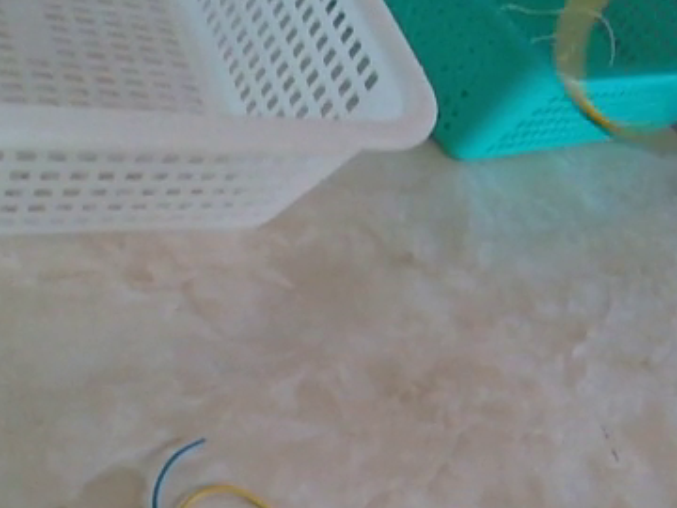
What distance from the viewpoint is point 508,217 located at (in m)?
0.48

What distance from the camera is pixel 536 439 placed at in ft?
1.23

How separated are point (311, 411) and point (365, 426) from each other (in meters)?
0.03

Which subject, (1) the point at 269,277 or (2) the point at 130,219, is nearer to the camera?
(2) the point at 130,219

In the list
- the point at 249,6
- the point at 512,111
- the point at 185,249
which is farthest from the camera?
the point at 512,111

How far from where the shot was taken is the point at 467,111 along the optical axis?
0.46 metres

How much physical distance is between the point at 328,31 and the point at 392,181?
0.11m

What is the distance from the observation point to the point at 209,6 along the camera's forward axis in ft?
1.43

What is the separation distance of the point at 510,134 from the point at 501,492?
0.23m

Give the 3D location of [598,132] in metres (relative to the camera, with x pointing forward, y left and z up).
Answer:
(0.568, -0.195, 0.090)

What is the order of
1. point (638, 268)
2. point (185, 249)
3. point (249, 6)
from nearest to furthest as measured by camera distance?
1. point (185, 249)
2. point (249, 6)
3. point (638, 268)

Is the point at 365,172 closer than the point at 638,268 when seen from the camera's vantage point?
Yes

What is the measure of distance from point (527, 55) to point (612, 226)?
188mm

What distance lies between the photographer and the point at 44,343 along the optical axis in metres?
0.29

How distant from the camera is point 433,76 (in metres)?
0.48

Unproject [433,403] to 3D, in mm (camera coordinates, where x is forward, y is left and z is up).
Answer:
(360, -46, -73)

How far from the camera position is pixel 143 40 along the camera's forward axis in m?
0.42

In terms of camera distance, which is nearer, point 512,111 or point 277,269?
point 277,269

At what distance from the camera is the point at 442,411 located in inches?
14.12

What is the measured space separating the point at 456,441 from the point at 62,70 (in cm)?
26.9

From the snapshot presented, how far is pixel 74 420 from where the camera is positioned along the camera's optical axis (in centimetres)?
27.5

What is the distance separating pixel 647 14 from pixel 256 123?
21.03 inches

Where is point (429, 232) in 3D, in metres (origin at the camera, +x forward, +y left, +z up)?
(0.440, -0.053, 0.012)
